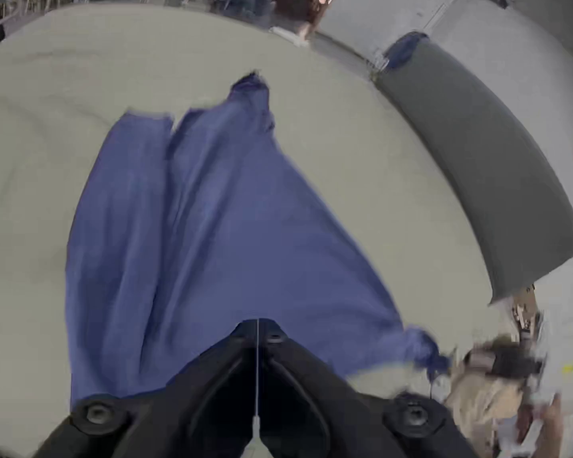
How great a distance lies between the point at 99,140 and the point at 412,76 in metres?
1.538

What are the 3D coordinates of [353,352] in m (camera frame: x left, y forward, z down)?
(-0.098, 0.282, 0.171)

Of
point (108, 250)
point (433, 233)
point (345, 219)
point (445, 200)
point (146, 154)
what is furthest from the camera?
point (445, 200)

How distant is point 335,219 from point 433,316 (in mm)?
337

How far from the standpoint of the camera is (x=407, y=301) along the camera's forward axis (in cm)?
40.3

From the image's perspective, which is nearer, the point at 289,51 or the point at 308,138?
the point at 308,138

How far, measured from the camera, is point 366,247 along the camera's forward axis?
406 mm

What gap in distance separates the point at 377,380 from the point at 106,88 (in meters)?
0.692

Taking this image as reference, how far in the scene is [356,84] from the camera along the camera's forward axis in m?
1.056

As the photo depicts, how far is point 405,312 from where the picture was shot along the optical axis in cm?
38.6

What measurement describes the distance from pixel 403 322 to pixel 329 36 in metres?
8.151

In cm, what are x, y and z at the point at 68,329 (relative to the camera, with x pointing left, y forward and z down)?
(21.2, 13.9, 10.6)

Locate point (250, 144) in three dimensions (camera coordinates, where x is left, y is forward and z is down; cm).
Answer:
(6.0, 37.6, -14.8)

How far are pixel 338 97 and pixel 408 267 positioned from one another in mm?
640

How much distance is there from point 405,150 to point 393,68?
0.808m

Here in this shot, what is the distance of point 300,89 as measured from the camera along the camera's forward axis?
2.034ft

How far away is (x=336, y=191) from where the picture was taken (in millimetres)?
437

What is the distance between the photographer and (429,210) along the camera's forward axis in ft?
2.147

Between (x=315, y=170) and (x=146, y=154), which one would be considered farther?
(x=315, y=170)

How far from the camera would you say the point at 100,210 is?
0.204 m

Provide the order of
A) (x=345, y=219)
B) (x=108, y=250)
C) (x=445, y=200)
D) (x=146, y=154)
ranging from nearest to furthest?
(x=108, y=250) → (x=146, y=154) → (x=345, y=219) → (x=445, y=200)

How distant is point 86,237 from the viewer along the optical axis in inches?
7.24

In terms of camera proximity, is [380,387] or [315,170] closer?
[380,387]
